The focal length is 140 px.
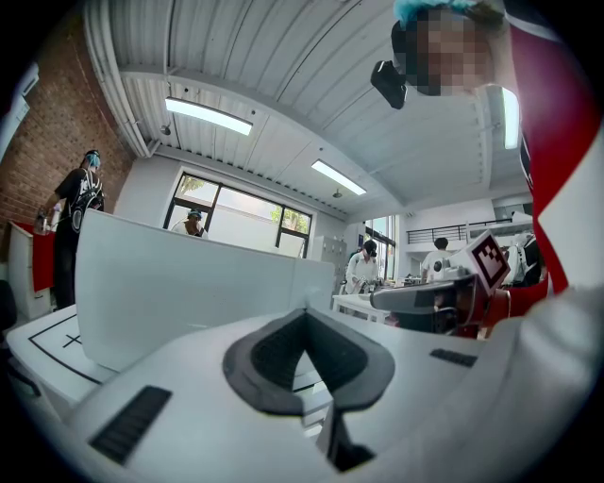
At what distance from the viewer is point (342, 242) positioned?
3868mm

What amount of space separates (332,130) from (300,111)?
503mm

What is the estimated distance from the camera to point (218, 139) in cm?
192.1

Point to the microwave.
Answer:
[190,288]

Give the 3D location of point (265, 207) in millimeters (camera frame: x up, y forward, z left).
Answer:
(838, 3405, 918)

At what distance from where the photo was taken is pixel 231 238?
2.940 metres

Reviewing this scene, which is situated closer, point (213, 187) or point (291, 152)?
point (291, 152)

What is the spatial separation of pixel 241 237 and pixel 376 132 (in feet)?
10.324

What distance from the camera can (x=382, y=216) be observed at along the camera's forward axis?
3.503m

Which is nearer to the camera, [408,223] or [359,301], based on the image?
[359,301]

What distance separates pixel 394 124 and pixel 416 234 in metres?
6.019

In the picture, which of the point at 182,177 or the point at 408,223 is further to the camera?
the point at 408,223

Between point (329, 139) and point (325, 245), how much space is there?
2392 millimetres

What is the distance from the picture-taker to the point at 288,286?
0.748ft

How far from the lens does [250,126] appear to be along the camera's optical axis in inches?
54.13

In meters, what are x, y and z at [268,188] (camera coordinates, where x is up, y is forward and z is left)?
(1.215, 3.117, 0.790)

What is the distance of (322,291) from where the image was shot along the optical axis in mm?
257

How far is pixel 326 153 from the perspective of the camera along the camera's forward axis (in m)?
2.110
